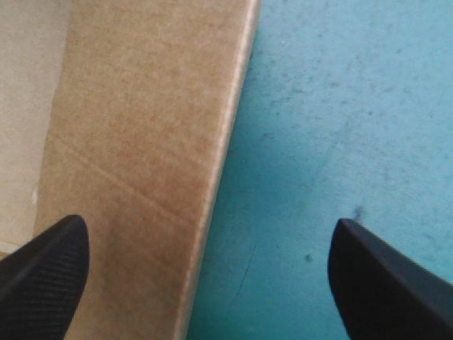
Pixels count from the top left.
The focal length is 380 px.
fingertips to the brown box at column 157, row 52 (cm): 6.7
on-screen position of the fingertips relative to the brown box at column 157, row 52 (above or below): below
